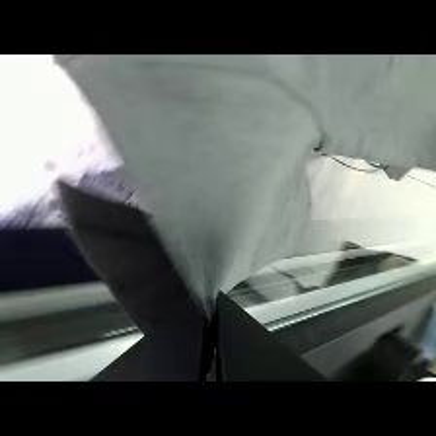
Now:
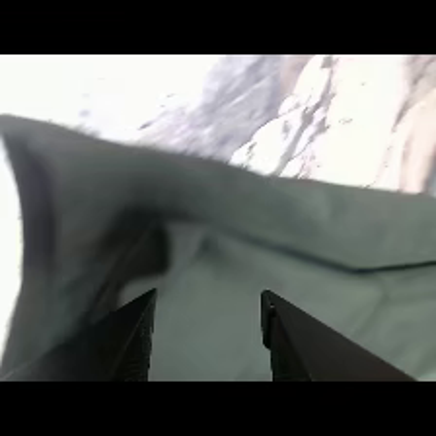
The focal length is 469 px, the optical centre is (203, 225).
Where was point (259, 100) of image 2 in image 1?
out of view
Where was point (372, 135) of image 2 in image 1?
out of view
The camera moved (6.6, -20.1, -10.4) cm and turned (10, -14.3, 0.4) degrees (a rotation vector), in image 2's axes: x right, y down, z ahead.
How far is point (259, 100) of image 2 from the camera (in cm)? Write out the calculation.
Same point in image 1: out of view, so can't triangulate
Depth ~ 28.5 cm
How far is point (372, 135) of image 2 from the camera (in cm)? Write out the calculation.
Same point in image 1: out of view, so can't triangulate
Depth ~ 35.3 cm
